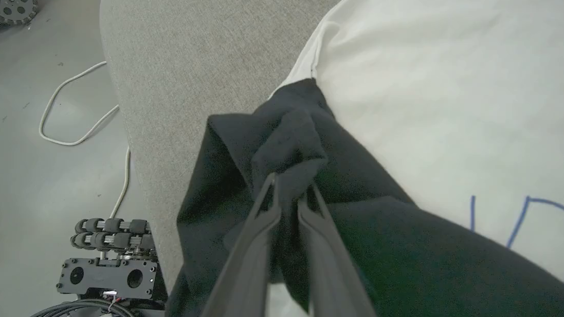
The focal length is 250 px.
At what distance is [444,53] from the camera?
0.131m

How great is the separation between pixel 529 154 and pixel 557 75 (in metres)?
0.048

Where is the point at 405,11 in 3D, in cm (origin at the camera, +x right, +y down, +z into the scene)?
(7.5, -8.9, 14.6)

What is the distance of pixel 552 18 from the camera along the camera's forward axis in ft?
0.412

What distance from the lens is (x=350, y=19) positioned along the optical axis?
0.155 meters

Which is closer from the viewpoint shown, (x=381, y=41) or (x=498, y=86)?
(x=498, y=86)

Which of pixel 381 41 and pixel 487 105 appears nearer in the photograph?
pixel 487 105

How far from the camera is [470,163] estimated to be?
0.372ft

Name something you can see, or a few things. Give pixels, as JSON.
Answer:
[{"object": "black sleeve", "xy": [292, 133]}]

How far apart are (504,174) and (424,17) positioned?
9.8 centimetres

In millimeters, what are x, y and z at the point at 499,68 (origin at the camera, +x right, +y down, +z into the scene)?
(110, -46, 121)

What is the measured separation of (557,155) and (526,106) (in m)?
0.026

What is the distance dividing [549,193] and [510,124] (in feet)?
0.109

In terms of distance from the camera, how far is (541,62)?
11.7cm

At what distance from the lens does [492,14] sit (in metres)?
0.133

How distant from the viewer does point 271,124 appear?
133mm

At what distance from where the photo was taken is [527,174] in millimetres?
104
